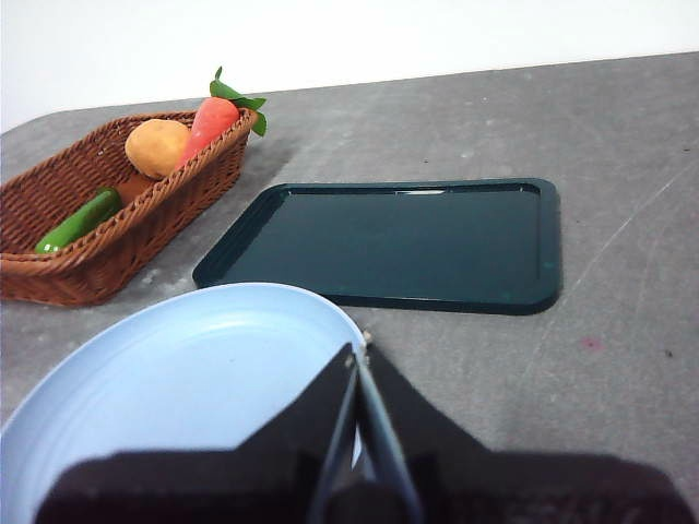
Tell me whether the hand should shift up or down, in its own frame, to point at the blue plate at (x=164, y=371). down
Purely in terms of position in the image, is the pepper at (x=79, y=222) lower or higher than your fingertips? higher
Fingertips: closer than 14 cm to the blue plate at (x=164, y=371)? nope
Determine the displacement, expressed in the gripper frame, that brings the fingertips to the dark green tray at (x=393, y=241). 2.7 cm right, then 5.3 cm down, then 25.9 cm forward
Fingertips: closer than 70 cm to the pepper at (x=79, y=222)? yep
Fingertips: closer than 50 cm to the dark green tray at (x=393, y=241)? yep
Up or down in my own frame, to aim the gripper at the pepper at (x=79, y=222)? down
